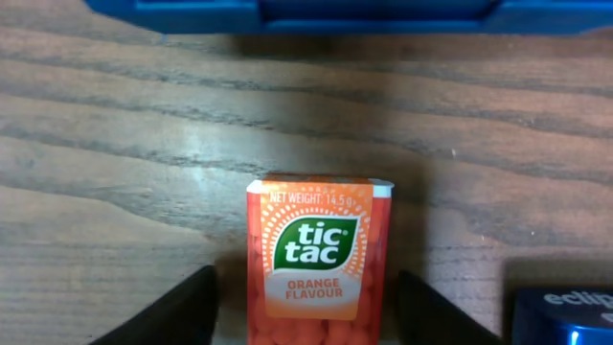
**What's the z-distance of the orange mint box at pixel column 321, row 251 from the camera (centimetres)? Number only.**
8.2

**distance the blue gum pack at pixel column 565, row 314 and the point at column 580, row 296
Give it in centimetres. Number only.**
1.5

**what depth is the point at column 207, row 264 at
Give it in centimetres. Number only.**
10.0

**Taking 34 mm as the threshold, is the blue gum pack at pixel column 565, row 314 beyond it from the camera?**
yep

